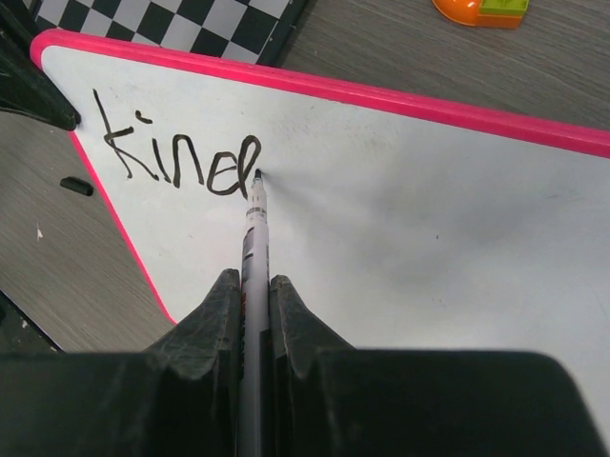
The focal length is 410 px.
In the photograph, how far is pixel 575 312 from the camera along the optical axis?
175 millimetres

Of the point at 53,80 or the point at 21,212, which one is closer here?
the point at 53,80

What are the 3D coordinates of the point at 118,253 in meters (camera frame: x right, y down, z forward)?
(-0.213, 0.029, 0.451)

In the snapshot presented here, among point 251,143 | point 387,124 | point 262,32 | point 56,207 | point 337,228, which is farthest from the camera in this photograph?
point 56,207

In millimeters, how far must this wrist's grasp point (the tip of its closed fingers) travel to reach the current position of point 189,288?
176

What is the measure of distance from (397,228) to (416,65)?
0.803 ft

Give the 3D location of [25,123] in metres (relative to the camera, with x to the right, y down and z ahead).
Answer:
(-0.353, -0.133, 0.486)

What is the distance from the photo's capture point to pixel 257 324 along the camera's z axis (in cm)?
10.6

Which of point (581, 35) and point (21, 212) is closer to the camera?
point (581, 35)

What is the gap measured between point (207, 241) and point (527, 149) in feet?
0.577

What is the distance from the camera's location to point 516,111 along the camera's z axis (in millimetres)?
353

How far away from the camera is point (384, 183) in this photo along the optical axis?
0.538 ft

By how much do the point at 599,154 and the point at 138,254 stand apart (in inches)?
10.96

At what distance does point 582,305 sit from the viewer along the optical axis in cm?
17.0

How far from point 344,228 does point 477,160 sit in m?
0.069

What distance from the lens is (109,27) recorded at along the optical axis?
0.427 m

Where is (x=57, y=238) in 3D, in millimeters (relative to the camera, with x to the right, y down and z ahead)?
(-301, 12, 473)

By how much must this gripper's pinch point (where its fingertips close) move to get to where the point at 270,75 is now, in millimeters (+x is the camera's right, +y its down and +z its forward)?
(5, -75, 1)

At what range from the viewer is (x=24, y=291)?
48.8 cm

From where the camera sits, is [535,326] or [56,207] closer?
[535,326]

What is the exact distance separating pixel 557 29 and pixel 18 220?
1.965 ft

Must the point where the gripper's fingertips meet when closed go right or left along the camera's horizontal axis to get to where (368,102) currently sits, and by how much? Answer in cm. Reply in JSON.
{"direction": "right", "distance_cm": 3.8}

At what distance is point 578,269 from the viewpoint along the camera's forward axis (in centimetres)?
15.7

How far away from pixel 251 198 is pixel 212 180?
41 millimetres

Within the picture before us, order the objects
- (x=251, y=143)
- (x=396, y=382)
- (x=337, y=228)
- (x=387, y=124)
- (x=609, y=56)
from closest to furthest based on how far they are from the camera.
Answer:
(x=396, y=382) < (x=387, y=124) < (x=251, y=143) < (x=337, y=228) < (x=609, y=56)

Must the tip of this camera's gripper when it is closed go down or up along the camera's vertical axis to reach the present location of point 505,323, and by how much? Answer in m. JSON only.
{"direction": "down", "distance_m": 0.024}

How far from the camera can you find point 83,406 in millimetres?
30
